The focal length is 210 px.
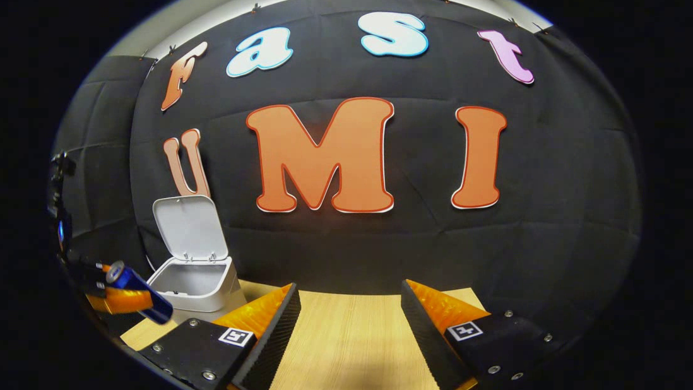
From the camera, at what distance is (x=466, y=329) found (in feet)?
0.200

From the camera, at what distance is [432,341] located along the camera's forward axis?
2.73 inches

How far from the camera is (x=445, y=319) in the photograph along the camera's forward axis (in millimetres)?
80

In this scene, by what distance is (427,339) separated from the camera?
0.075 meters

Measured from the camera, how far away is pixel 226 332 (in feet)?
0.200

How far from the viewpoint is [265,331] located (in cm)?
7.5

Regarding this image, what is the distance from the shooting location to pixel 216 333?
5.8cm

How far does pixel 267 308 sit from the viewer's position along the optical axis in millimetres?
100
